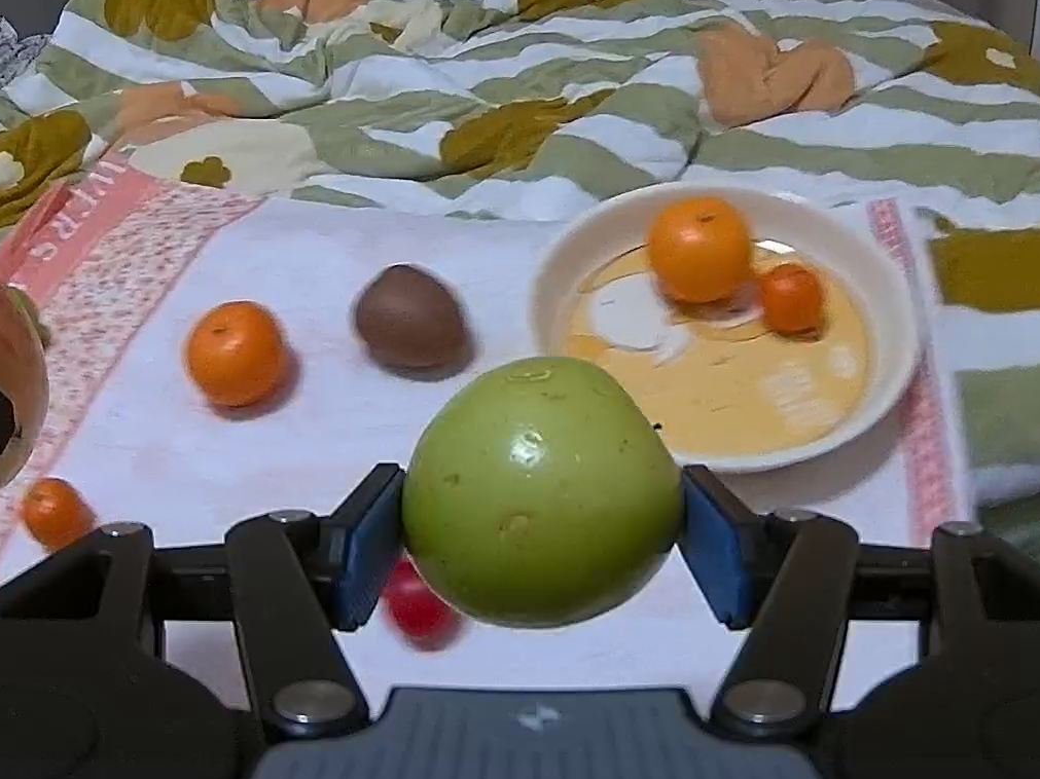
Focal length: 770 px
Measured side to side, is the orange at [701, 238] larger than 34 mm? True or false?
True

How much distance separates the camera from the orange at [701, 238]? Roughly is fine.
~387 mm

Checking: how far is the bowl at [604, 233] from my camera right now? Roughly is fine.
~438 mm

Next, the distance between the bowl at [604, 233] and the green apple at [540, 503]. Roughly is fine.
~331 mm

